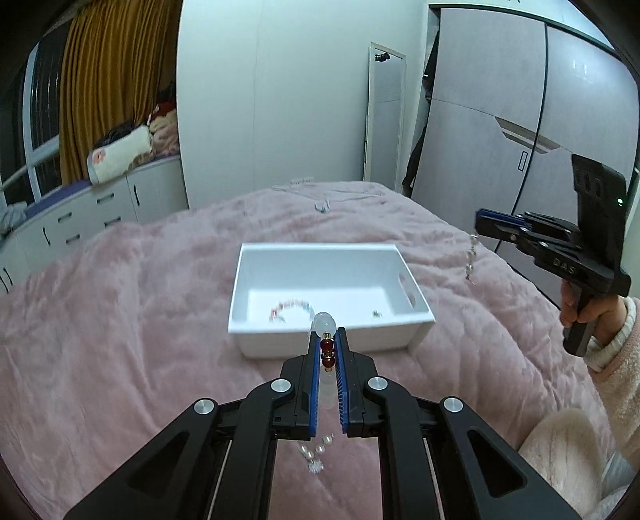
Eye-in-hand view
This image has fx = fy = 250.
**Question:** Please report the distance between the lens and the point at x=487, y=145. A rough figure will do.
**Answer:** 1.24 m

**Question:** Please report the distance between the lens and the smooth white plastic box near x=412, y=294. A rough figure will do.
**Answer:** 0.40 m

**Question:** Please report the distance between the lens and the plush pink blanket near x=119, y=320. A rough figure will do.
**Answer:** 0.32 m

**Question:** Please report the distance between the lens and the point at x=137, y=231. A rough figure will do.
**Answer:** 0.56 m

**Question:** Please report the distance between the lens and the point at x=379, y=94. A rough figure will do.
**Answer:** 1.36 m

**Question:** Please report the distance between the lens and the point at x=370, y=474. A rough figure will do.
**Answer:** 0.24 m

